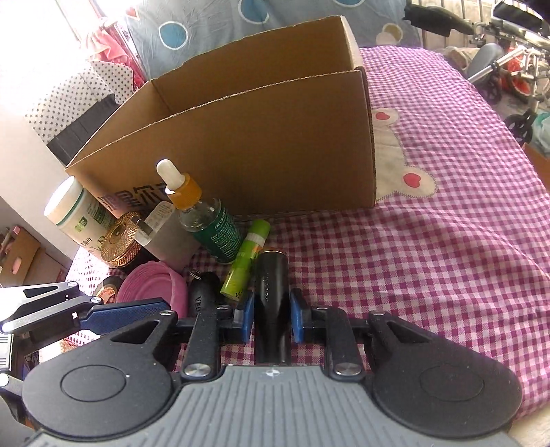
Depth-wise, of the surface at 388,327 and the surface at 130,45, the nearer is the surface at 388,327.
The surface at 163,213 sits nineteen centimetres from the camera.
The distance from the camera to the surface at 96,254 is twenty-three centimetres.
